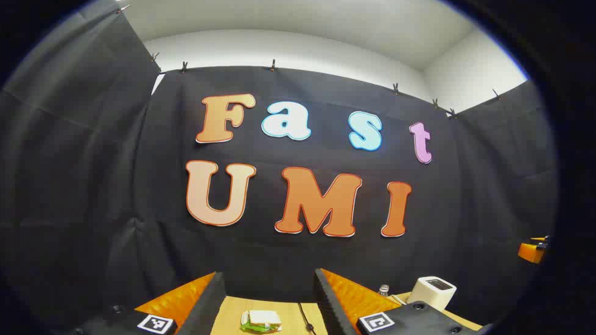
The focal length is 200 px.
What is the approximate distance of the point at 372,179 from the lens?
0.839 metres

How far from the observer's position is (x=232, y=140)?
2.672 ft

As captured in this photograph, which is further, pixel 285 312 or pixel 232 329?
pixel 285 312

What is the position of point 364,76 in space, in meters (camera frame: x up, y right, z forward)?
(0.736, 0.497, 1.195)

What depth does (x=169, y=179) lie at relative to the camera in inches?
29.56

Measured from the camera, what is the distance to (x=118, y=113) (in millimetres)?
587

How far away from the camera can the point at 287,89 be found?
93.1cm

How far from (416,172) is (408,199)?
17.1cm

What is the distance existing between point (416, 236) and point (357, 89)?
93.9 cm

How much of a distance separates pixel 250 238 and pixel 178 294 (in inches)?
27.17

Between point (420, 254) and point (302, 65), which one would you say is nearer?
point (420, 254)

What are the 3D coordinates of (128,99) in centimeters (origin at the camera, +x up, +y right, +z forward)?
(43.3, -81.7, 63.9)

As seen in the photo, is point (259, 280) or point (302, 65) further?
point (302, 65)

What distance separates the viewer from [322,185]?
2.642ft

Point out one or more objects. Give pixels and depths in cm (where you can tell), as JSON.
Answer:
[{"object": "sandwich", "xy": [261, 321], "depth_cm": 43.0}, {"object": "dark cord", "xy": [308, 325]}, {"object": "white toaster", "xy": [432, 293]}]

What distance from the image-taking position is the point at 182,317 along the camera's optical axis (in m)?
0.053

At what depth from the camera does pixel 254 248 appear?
2.302 ft

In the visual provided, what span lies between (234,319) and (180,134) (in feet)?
3.108
